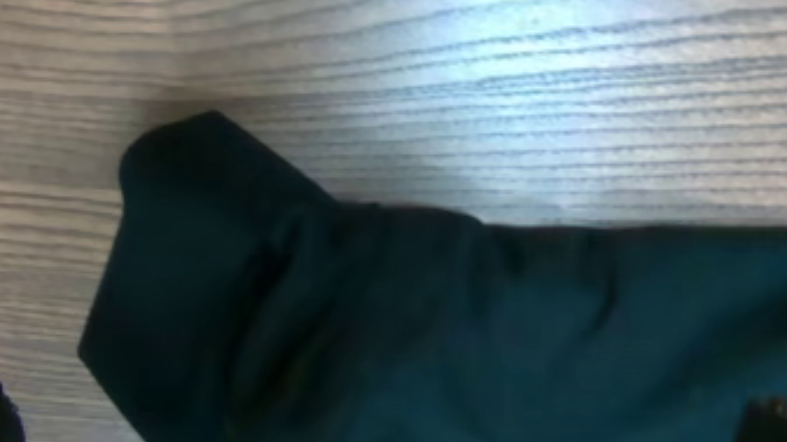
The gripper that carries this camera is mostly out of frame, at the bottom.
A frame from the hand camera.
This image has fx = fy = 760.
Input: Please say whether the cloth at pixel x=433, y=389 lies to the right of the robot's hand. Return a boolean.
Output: True
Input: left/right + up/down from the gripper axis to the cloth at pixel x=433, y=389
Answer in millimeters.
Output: Right by 25 millimeters, down by 162 millimeters.
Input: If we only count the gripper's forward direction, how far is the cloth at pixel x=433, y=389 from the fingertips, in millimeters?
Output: 178 millimeters.
